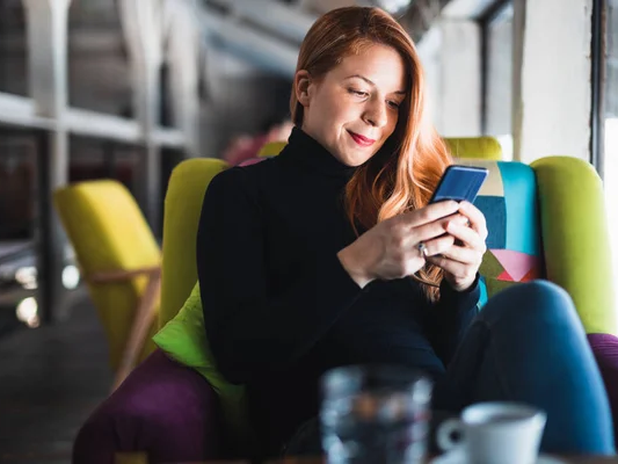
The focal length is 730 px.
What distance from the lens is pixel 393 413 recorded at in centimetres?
72

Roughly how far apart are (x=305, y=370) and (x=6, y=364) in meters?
3.12

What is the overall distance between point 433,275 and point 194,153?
32.4 feet

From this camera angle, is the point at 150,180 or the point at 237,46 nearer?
the point at 150,180

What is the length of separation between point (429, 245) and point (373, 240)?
12 cm

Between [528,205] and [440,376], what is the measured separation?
0.65m

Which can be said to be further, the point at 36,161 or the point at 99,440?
the point at 36,161

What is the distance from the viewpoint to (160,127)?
364 inches

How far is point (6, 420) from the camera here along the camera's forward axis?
10.1 ft

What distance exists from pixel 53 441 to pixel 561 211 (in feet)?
6.81

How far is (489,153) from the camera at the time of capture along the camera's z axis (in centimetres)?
206

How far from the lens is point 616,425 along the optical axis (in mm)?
1249

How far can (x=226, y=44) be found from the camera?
13.3 metres

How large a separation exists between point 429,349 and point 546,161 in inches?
28.7

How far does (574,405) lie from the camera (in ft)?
3.18

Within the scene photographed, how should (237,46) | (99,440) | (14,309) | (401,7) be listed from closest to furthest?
(99,440)
(14,309)
(401,7)
(237,46)

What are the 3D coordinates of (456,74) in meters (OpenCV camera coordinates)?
(0.96, -1.03, 4.82)

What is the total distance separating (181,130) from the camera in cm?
1034

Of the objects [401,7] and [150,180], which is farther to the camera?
[150,180]

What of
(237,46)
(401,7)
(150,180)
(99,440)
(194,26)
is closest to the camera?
(99,440)

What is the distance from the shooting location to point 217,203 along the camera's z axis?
1.46m

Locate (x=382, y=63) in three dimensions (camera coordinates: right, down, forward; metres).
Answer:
(0.15, -0.35, 1.54)

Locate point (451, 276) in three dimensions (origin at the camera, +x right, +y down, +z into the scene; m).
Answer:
(0.29, 0.09, 1.48)
